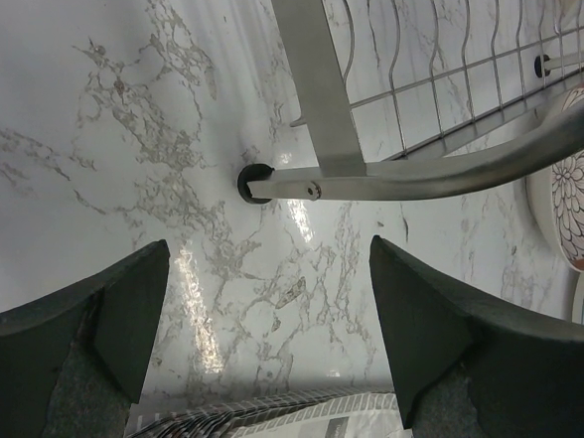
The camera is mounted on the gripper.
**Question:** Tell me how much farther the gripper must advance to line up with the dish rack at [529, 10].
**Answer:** 32.8 cm

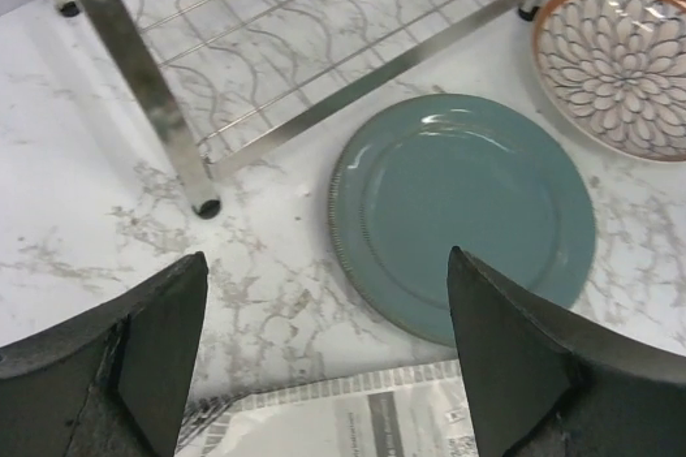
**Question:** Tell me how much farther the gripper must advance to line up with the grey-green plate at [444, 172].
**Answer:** 22.4 cm

